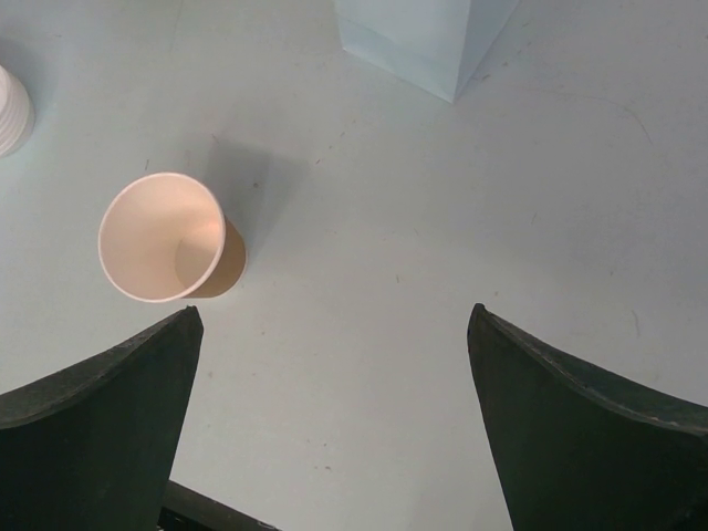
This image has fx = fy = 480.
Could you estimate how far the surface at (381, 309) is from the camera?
Its depth is about 37.8 cm.
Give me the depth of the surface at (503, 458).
Roughly 11.8 cm from the viewpoint.
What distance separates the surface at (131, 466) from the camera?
9.7 cm.
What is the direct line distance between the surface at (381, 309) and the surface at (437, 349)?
Roughly 5.3 cm.
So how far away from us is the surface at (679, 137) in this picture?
Somewhere near 37.8 cm.
